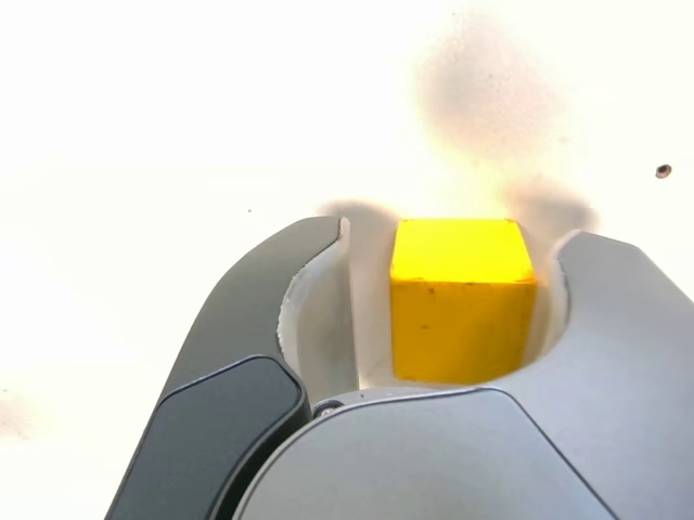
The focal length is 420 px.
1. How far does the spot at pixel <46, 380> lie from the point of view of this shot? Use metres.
0.233 meters.
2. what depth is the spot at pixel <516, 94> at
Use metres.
0.125 meters.
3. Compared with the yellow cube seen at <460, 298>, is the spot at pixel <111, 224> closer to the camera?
No.
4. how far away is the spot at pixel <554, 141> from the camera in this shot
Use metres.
0.129 meters.
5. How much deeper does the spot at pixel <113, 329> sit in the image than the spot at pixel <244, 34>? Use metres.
0.077 meters.
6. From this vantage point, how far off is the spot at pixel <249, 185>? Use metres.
0.155 meters.
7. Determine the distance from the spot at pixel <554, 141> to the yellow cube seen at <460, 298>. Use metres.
0.059 meters.
